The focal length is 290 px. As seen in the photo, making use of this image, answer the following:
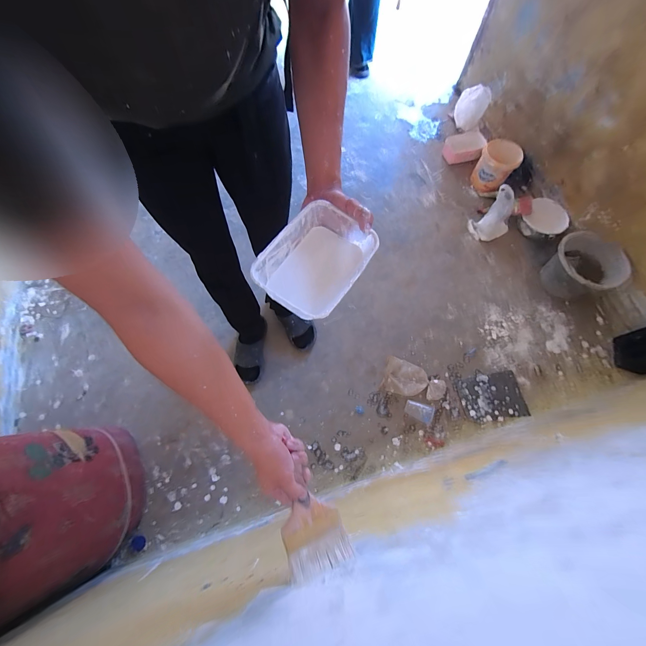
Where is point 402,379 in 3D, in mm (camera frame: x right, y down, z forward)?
(301, 210, 1083)

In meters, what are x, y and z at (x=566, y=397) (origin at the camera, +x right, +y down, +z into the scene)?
(0.911, 0.276, 1.085)

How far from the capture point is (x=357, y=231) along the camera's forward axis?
43.4 cm

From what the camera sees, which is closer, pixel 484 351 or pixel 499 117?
pixel 484 351

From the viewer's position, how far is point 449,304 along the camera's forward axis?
1.214 m

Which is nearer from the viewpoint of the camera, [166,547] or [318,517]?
[318,517]

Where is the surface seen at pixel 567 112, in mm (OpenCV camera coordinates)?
(979, -841, 1159)

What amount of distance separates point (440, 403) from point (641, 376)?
77.3 centimetres

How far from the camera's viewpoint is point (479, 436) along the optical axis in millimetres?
1038

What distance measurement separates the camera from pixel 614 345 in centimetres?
115.1

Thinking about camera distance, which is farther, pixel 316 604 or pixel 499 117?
pixel 499 117

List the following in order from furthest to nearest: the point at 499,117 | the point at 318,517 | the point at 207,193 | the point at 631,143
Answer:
1. the point at 499,117
2. the point at 631,143
3. the point at 207,193
4. the point at 318,517

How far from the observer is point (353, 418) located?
104.6cm

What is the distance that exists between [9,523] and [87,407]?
0.549 metres

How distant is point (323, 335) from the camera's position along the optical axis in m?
1.155

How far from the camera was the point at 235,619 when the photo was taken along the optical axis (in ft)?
1.249

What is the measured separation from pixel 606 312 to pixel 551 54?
3.513ft

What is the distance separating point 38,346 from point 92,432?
570 millimetres

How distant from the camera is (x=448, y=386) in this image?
109.2 cm

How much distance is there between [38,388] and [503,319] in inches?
73.44

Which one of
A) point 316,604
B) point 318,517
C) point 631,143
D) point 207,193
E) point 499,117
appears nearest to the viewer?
point 316,604

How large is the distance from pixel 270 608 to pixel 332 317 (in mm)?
901

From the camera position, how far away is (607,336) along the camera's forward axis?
3.845ft
